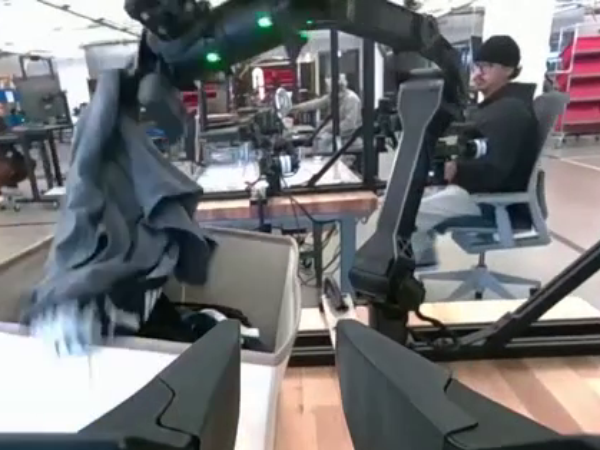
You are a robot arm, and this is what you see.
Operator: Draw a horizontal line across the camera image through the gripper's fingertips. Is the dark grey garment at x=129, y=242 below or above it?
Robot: above
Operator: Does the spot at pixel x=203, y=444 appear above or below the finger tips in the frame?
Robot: below
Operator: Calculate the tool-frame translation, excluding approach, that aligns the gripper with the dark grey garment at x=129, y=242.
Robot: left: 10.7 cm / down: 5.5 cm
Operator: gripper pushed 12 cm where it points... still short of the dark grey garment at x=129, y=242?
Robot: yep
